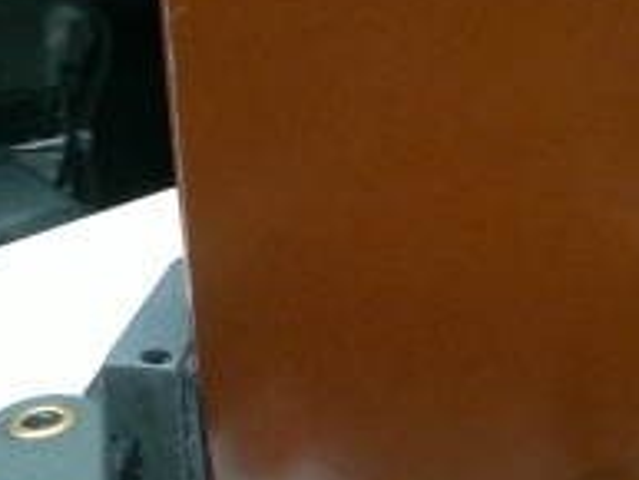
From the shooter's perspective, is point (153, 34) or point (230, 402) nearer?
point (230, 402)

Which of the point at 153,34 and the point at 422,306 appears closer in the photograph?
the point at 422,306

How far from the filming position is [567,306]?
0.07 m

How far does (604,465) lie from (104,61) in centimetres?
110.8

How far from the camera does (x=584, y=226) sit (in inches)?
2.48

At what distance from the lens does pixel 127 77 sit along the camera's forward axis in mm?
1416

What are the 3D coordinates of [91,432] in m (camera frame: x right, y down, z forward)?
(-0.022, 0.019, 0.070)

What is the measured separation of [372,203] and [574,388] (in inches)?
1.13

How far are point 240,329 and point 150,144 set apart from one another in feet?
4.90

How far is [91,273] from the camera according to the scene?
1.680 feet

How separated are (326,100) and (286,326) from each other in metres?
0.02

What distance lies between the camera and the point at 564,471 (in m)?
0.08

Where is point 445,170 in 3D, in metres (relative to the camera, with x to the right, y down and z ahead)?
(0.011, -0.006, 0.062)

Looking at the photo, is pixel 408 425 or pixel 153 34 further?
pixel 153 34

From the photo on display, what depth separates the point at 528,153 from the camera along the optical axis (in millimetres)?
60

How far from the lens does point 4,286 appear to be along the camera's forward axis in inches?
19.89

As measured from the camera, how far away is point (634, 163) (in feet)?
0.20

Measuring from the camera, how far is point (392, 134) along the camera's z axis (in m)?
0.06

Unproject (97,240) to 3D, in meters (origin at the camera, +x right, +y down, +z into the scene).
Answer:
(-0.176, 0.001, 0.588)
